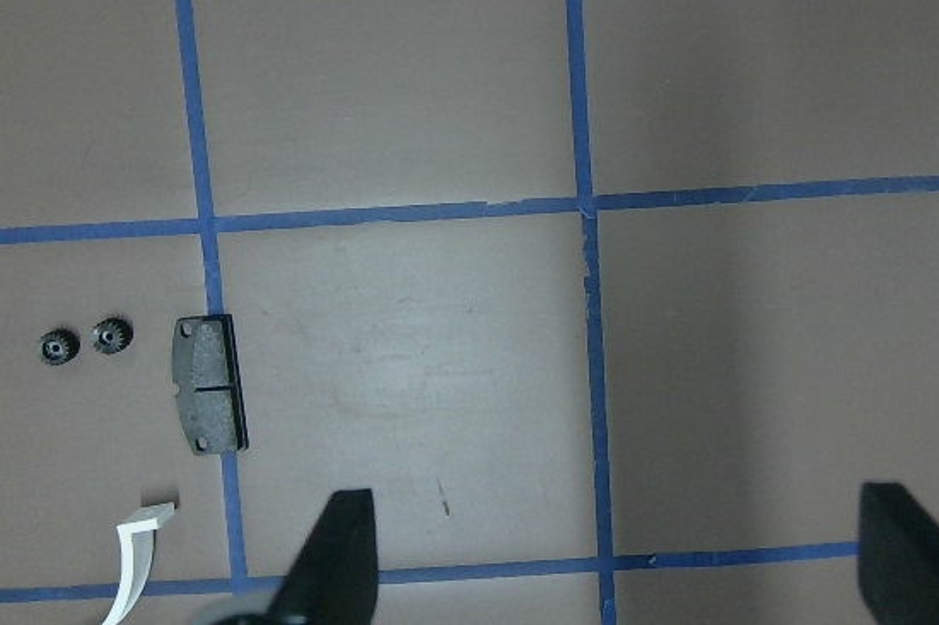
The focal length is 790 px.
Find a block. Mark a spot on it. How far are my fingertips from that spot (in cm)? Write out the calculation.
Where the fingertips would meet: at (612, 502), depth: about 16.0 cm
Block: at (210, 386), depth: about 49.8 cm
Ahead = object depth - fingertip depth = 49.8 - 16.0 = 33.8 cm
Right of the fingertips: about -22.6 cm
Down from the fingertips: about 4.8 cm
Straight-line distance = sqrt(ahead^2 + right^2 + down^2) = sqrt(33.8^2 + (-22.6)^2 + 4.8^2) = 40.9 cm
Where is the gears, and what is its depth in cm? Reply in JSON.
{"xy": [58, 347], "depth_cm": 49.9}
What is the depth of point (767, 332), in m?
0.51
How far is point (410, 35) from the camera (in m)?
0.49
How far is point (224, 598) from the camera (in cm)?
52.1
